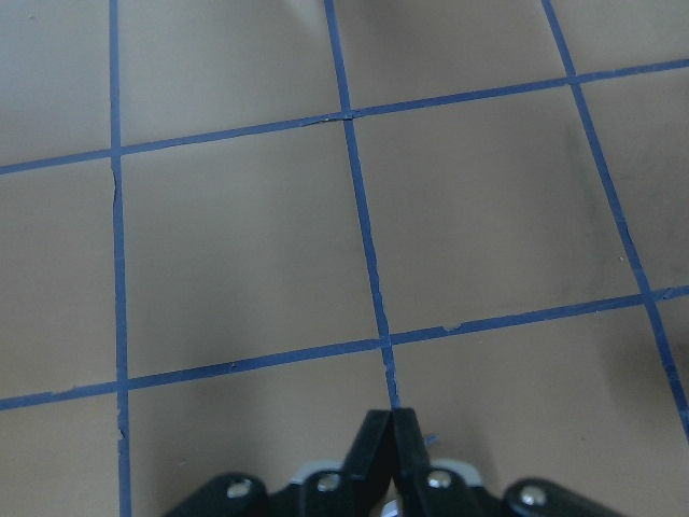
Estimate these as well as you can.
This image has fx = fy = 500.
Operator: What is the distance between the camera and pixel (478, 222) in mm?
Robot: around 482 millimeters
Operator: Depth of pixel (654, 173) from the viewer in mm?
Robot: around 491 millimeters
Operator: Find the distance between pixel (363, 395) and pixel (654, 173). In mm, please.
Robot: around 356 millimeters
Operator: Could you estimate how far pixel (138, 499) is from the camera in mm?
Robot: around 421 millimeters
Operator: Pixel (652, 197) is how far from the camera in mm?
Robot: around 483 millimeters
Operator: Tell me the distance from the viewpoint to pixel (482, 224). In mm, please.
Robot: around 481 millimeters
